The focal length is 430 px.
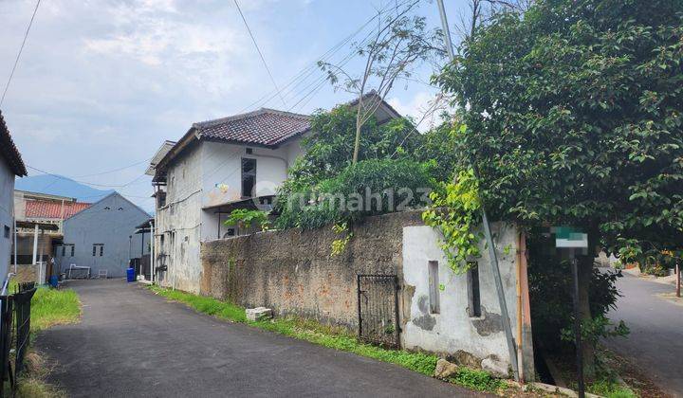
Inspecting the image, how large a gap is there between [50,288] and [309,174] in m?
14.7

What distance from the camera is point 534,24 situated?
6211 mm

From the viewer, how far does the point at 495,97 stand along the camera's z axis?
613 centimetres

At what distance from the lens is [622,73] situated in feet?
16.8

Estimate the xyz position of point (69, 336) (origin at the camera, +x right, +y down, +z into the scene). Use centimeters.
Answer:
(-593, 301, 948)

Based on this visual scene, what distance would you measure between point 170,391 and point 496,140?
5482 mm

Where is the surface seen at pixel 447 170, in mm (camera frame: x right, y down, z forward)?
(2504, -685, 10289)

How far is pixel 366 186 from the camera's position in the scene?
8.84 metres

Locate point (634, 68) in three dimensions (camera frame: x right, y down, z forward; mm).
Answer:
(3472, -1547, 5156)

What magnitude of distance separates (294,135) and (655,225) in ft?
45.2

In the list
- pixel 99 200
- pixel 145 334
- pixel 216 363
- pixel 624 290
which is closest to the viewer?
pixel 216 363

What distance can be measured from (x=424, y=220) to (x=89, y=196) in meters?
40.0

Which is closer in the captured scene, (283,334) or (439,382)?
(439,382)

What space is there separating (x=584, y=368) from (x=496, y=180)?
302 cm

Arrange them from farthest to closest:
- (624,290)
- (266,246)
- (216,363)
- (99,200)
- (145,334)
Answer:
1. (99,200)
2. (624,290)
3. (266,246)
4. (145,334)
5. (216,363)

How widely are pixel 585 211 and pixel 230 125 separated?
15319 mm

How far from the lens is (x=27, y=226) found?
21125 millimetres

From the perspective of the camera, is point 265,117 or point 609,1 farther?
point 265,117

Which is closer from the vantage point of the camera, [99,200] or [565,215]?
[565,215]

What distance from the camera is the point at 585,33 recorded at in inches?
218

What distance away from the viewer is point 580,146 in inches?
205

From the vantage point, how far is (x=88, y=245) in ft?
116

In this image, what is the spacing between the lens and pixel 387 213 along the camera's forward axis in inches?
332
